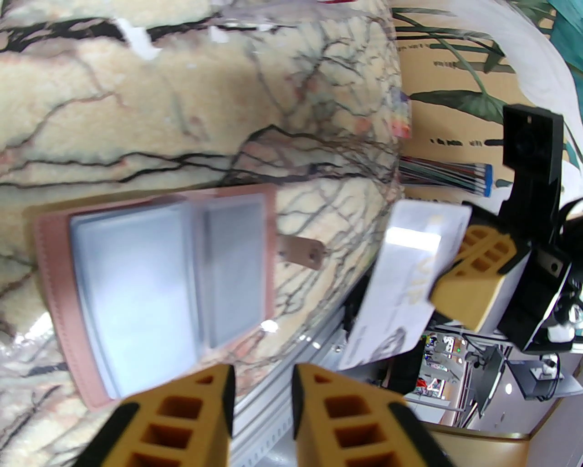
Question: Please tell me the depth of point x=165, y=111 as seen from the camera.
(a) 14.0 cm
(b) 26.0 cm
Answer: (a)

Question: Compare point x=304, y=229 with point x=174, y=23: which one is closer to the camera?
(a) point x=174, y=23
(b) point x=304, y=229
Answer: (a)

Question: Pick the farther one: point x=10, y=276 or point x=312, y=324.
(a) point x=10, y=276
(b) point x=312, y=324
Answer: (b)

